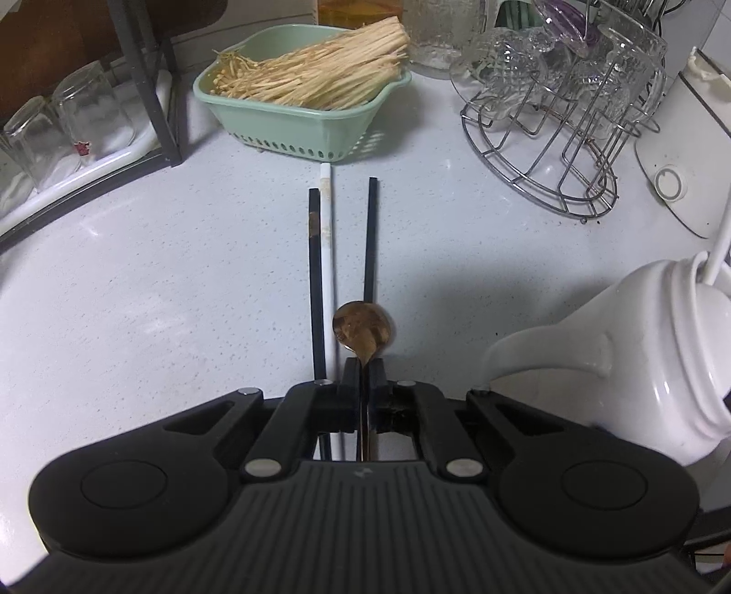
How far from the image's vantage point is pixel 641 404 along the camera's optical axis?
3.09 inches

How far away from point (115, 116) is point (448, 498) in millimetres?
336

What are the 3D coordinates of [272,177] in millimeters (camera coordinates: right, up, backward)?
(-66, 80, -231)

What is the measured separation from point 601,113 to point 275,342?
13.31 inches

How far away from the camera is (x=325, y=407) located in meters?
0.099

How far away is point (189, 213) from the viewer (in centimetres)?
21.3

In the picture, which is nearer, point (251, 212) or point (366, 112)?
point (366, 112)

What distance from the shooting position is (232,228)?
0.688ft

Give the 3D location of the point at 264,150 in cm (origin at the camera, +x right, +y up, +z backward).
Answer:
(-7.7, 10.7, -24.3)

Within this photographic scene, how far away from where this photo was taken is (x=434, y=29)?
0.263 metres

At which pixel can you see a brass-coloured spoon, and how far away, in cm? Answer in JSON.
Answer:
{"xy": [363, 328], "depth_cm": 17.7}

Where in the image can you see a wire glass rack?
[543, 178]

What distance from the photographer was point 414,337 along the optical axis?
7.41 inches

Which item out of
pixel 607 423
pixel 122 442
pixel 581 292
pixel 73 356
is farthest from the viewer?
pixel 581 292

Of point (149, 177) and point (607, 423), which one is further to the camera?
point (149, 177)

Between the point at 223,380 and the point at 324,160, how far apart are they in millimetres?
160

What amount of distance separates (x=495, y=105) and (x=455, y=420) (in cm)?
26.0

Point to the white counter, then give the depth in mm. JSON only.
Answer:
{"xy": [160, 297], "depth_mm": 185}

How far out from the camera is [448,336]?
190 millimetres

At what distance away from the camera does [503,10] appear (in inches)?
9.45
